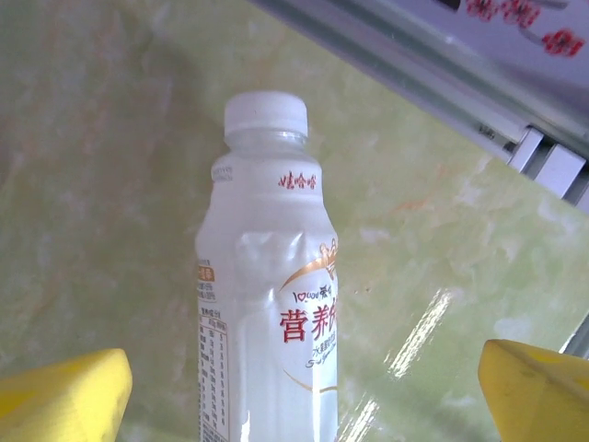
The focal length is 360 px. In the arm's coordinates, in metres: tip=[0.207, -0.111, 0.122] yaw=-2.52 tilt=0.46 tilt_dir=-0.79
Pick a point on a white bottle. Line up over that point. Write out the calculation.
White bottle: at (262, 305)
Going straight down, the gripper lands at: (313, 312)
Gap right in the image ≈ -0.020 m
Gap up in the image ≈ 0.005 m
Image right, in the arm's axes = (cos(yaw), sin(yaw)) = (cos(-2.52), sin(-2.52)) = (-0.813, -0.582)
Image up, in the arm's axes = (-sin(yaw), cos(yaw)) = (0.582, -0.813)
Move = gap right · image right + gap up · image up = -0.020 · (-0.813, -0.582) + 0.005 · (0.582, -0.813) = (0.019, 0.008) m
Target = tip + move = (0.207, -0.111) + (0.019, 0.008) = (0.226, -0.103) m
Length of the move = √(0.019² + 0.008²) = 0.021 m
Lined up before the move (within 0.02 m)? 0.021 ≥ 0.02, so no
